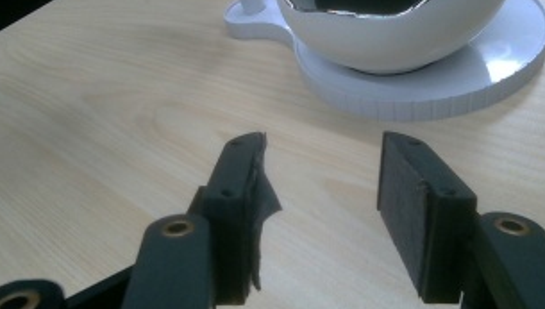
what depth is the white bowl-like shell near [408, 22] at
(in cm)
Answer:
18.4 centimetres
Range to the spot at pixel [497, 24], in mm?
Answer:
245 millimetres
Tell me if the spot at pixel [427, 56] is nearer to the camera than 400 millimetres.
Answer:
yes
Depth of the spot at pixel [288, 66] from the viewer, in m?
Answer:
0.291 metres
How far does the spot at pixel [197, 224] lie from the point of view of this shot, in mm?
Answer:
71 millimetres
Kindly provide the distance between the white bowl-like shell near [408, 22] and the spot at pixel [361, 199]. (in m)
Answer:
0.091 metres
